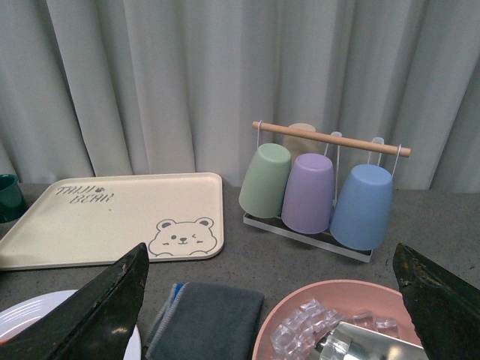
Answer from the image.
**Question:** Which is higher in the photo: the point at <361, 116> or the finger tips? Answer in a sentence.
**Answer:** In the photo, the point at <361, 116> appears higher than the finger tips.

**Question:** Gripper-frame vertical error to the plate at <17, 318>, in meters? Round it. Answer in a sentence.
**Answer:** In the gripper's frame, the vertical correction needed to align with the plate at <17, 318> is 0.26m down.

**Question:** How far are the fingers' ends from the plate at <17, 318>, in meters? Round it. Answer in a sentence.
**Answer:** Distance from the claw tips to the plate at <17, 318> is estimated at 0.41m.

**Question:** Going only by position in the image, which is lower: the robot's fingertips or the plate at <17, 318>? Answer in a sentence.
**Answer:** In the image, the plate at <17, 318> appears lower than the robot's fingertips.

